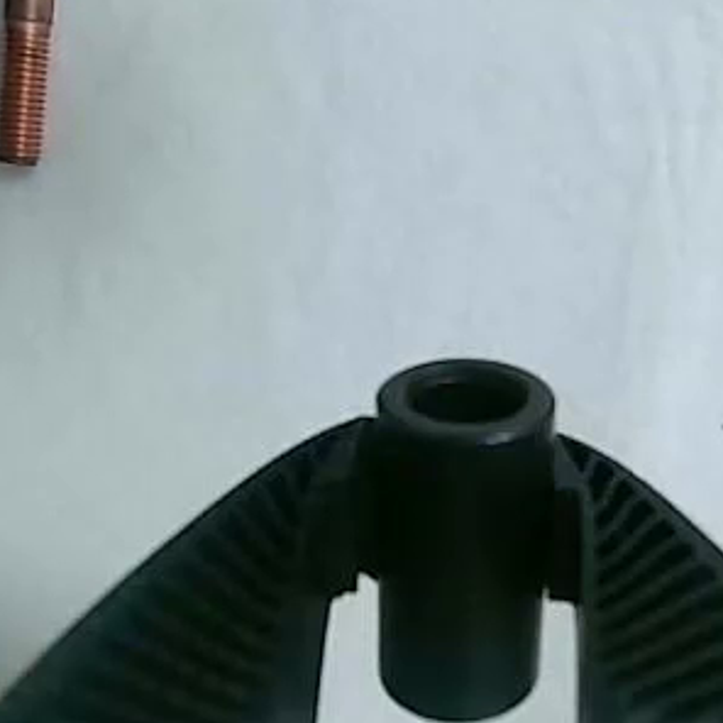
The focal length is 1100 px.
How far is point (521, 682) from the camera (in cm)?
13.1
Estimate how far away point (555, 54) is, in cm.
25.3
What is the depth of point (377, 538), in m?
0.125
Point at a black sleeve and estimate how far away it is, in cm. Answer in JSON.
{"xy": [462, 563], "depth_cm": 12.1}
